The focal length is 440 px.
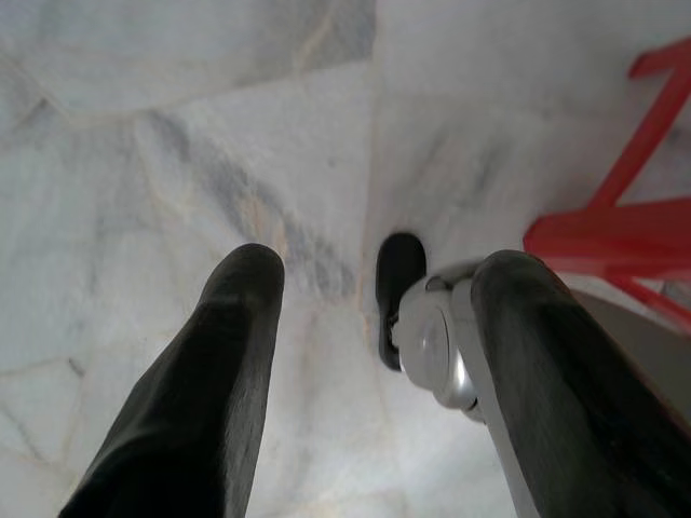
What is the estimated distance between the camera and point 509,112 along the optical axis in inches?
24.61

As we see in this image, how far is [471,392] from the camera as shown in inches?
9.91

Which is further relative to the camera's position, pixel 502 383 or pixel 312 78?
pixel 312 78

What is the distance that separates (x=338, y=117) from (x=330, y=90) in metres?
0.039

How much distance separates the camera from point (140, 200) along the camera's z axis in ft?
2.091

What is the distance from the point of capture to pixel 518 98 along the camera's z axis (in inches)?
24.56

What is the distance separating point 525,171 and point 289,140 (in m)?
0.341

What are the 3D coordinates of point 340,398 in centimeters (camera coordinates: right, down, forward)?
(-1.1, 20.8, 65.6)

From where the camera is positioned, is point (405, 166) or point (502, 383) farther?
point (405, 166)

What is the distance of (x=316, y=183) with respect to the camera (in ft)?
2.080

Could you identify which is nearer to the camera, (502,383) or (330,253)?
(502,383)

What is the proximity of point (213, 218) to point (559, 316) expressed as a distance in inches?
24.21

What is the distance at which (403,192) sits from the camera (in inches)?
24.98

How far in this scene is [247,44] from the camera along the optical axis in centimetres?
62.0

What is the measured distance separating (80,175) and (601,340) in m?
0.723

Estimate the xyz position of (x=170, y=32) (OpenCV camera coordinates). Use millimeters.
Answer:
(-252, -321, 619)

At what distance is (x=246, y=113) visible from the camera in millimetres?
627
